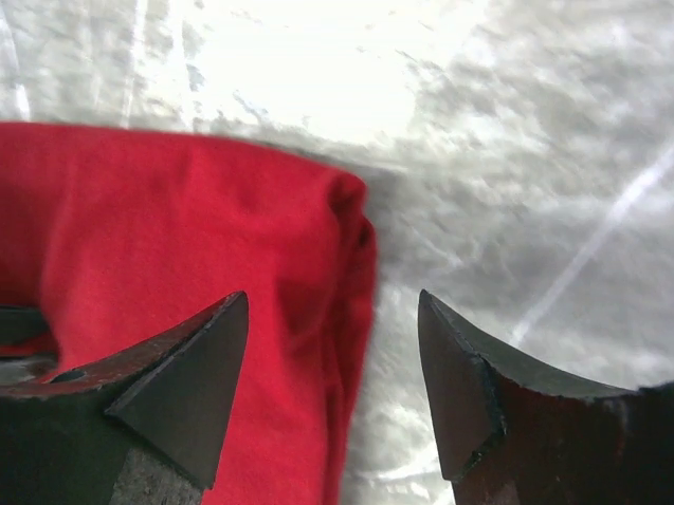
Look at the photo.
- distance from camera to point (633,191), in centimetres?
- About 13.5 cm
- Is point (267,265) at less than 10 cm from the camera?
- No
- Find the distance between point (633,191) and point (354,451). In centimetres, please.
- About 16.9 cm
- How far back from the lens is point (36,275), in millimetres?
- About 219 mm
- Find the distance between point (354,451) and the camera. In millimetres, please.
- About 211 mm
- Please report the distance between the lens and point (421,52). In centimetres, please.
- About 14.3 cm
